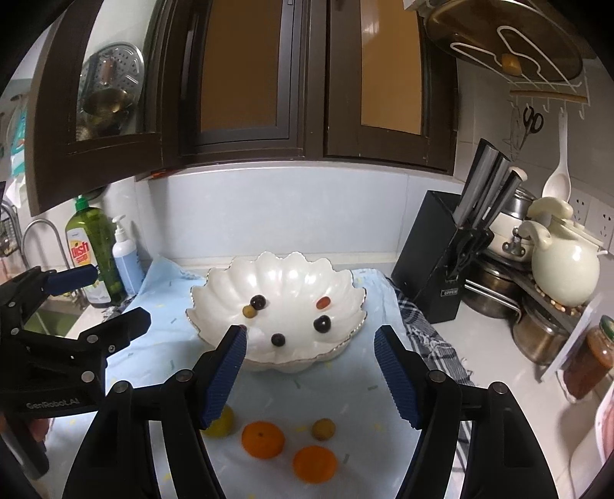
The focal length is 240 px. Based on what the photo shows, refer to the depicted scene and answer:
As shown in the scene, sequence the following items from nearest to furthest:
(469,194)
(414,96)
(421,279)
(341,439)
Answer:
1. (341,439)
2. (469,194)
3. (421,279)
4. (414,96)

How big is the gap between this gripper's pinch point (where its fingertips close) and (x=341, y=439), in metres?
0.18

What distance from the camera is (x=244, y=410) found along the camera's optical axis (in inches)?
9.57

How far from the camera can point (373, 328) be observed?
0.38 meters

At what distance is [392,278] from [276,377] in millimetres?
344

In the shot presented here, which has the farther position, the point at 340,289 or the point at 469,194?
the point at 340,289

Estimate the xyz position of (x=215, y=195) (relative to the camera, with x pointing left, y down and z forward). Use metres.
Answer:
(0.186, -0.134, 0.422)

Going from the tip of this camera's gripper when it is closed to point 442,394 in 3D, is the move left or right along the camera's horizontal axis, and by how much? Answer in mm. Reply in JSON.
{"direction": "right", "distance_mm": 43}

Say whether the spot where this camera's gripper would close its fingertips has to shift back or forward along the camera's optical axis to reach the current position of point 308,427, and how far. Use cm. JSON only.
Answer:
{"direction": "forward", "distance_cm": 9.9}

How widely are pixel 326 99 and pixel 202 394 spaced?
0.53 meters

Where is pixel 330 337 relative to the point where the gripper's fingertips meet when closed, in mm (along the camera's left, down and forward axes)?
(-30, 74, 219)

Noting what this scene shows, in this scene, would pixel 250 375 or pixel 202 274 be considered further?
pixel 202 274

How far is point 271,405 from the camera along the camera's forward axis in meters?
0.25

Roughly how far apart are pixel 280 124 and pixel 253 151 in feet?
0.31

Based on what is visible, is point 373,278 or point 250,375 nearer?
point 250,375

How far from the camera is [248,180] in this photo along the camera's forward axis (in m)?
0.42

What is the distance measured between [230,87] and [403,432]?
2.428ft

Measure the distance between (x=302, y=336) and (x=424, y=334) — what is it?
8.37 inches

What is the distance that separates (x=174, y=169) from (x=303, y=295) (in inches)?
14.92

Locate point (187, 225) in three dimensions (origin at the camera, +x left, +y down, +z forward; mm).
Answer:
(257, -80, 441)

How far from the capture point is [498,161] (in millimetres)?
212

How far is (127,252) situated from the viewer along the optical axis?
38.1cm

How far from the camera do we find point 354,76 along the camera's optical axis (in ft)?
1.27

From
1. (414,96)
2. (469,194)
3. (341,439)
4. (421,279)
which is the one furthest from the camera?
(414,96)

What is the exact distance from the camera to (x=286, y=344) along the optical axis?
0.34 metres

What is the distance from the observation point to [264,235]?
47.6 cm

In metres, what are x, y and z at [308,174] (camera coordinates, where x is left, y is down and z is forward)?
(0.003, -0.171, 0.427)
